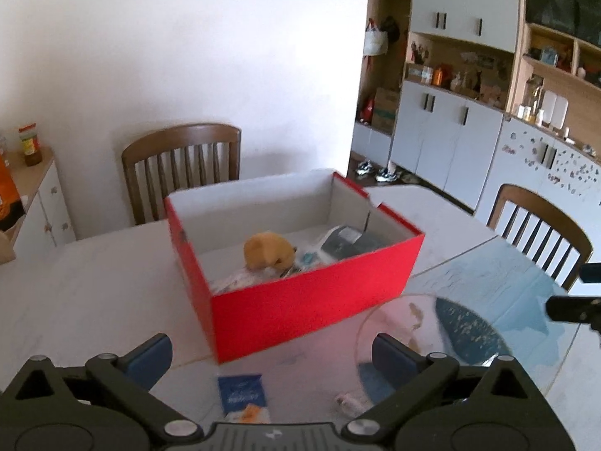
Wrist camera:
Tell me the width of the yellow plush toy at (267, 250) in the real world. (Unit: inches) About 1.7 in across.
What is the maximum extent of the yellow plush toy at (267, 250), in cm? It comes to about 6.6 cm.
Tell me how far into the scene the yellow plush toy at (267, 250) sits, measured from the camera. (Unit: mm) 369 mm, roughly.
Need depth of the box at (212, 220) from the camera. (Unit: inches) 17.6 in.
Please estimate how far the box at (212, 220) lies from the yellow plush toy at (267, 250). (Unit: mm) Looks like 123 mm.
